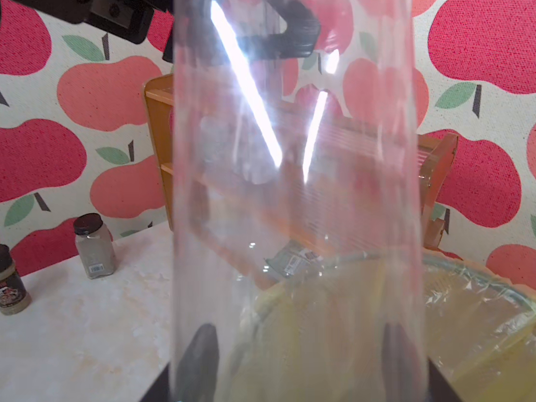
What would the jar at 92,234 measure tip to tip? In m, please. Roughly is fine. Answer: I'd say 0.11 m.
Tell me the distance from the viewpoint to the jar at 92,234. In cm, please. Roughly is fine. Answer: About 56 cm from the camera.
